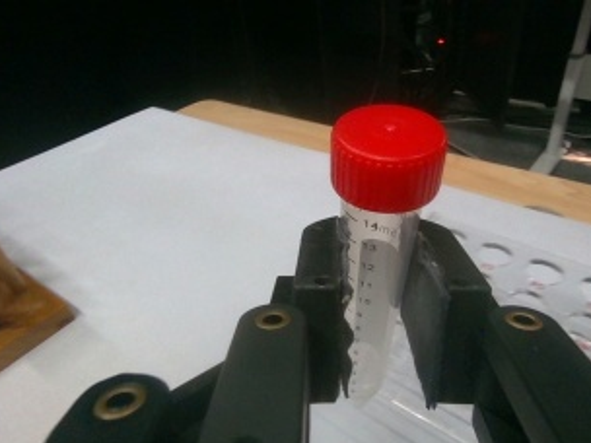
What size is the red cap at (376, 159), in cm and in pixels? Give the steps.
Physical size ≈ 1.7 cm
Endpoints: (331, 159), (444, 159)
Size in pixels = 444 - 331 = 113 px
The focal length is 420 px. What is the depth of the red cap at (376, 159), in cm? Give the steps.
Depth = focal length × physical size / size in pixels = 420 × 1.7 / 113 = 6.3 cm
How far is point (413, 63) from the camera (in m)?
1.777
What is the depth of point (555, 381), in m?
0.053
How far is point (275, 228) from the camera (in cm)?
36.3
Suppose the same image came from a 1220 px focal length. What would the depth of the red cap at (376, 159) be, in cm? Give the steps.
Depth = focal length × physical size / size in pixels = 1220 × 1.7 / 113 = 18.4 cm
